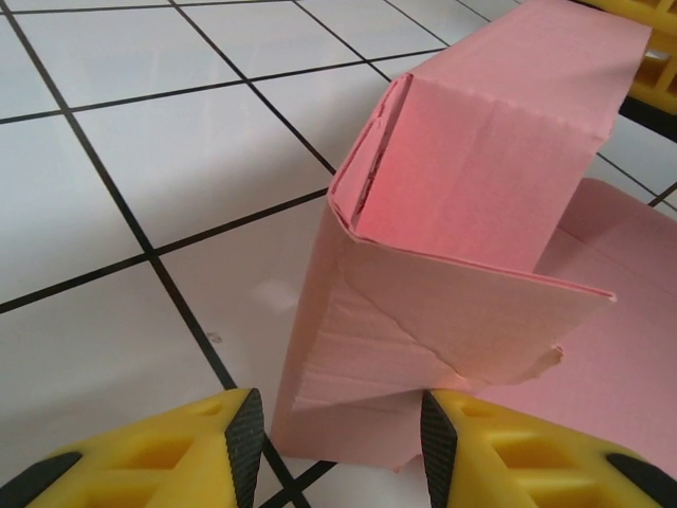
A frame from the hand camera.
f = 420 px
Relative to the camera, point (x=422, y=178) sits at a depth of 86 mm.
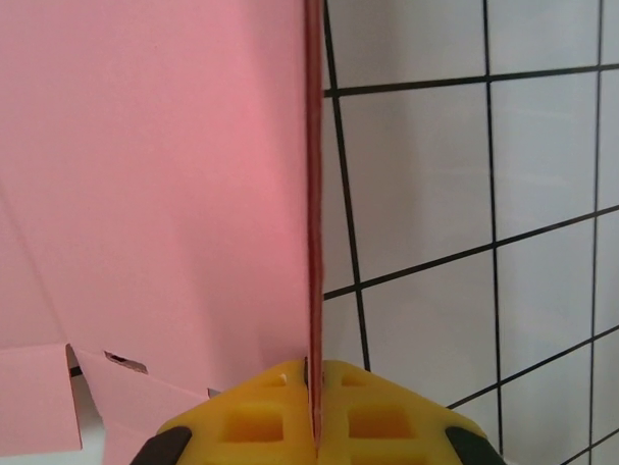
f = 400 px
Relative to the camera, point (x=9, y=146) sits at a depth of 143 mm.
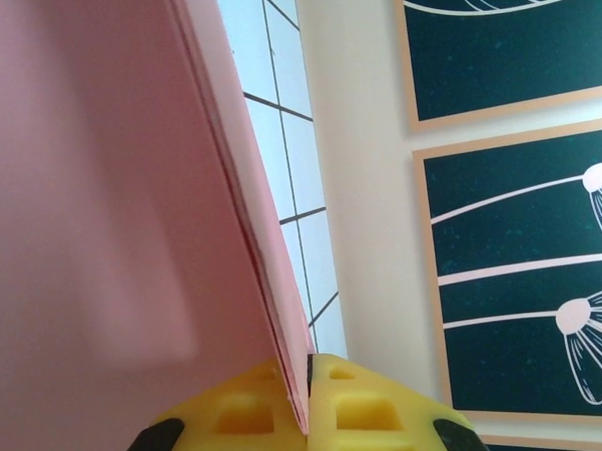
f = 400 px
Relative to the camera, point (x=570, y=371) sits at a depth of 433 mm.
